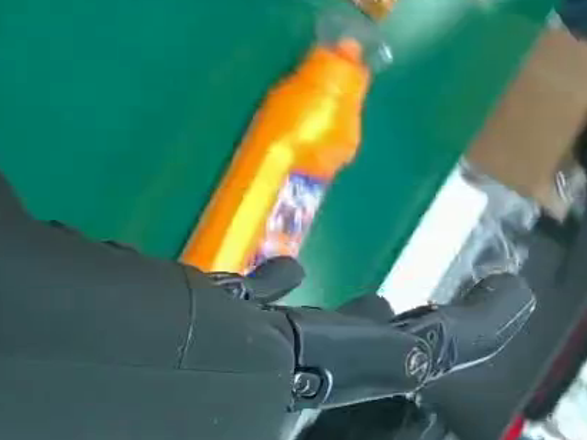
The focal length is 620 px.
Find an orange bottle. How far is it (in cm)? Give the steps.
Pixel: (299, 145)
Edges: (245, 137), (329, 182)
Size in the image = sqrt((329 - 245)^2 + (182 - 137)^2) = 95 px
Physical size: about 7.0 cm
Distance = focal length * physical size / size in the image = 620 * 7.0 / 95 = 45.7 cm
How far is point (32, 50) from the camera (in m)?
0.307
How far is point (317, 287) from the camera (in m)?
0.680
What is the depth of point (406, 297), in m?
0.810
